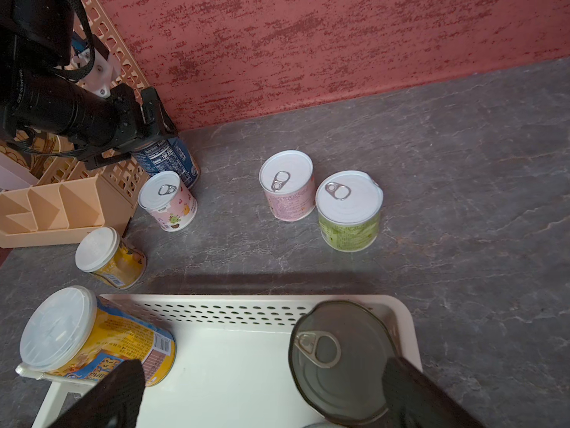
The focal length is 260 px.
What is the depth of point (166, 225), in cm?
43.4
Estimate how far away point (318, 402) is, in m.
0.17
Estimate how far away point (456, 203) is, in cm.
32.8
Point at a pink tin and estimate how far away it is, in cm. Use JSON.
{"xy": [285, 174], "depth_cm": 35.8}
